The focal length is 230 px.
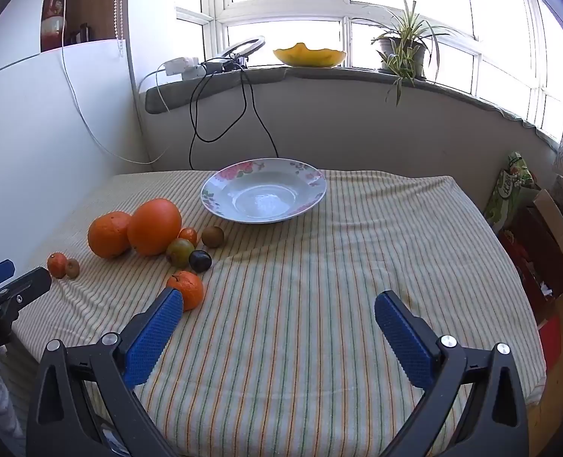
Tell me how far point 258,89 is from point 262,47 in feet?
2.696

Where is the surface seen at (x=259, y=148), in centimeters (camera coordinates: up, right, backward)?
(21.3, -5.9, -59.2)

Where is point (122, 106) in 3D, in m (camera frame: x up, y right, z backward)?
(0.345, -0.451, -0.474)

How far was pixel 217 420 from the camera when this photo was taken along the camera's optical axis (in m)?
0.120

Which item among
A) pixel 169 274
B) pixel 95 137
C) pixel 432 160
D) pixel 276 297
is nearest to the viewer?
pixel 276 297

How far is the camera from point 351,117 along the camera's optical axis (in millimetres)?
507

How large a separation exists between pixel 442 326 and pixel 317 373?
0.126m

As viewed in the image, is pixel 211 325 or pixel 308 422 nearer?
pixel 308 422

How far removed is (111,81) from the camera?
403mm

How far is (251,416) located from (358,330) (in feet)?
0.368

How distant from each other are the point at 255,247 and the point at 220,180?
141mm

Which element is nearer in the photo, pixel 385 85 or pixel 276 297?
pixel 276 297

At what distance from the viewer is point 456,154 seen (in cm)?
50.4

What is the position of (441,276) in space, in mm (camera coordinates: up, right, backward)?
(-54, 180, -211)

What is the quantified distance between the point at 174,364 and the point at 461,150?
0.777 m

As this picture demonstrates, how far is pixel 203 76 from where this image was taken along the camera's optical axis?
47.9cm

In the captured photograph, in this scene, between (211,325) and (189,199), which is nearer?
(211,325)

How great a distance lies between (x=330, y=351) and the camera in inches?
6.51

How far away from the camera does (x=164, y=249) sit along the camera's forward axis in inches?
9.81

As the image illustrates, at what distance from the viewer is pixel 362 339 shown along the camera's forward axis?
171 mm

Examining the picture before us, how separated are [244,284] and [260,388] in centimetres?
10.6

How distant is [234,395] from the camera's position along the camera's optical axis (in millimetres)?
137

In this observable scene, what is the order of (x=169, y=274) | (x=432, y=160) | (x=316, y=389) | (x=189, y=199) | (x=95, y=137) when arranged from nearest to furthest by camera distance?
1. (x=316, y=389)
2. (x=169, y=274)
3. (x=189, y=199)
4. (x=95, y=137)
5. (x=432, y=160)
